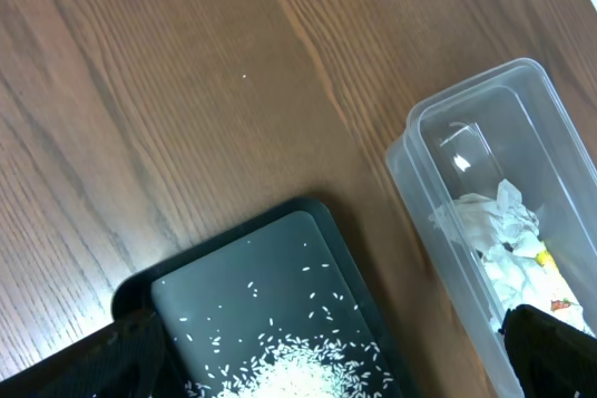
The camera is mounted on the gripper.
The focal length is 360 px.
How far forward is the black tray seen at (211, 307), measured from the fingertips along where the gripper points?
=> 17.5cm
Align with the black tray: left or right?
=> left
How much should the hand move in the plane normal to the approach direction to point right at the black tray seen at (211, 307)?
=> 10.7cm to the left, 15.6cm down
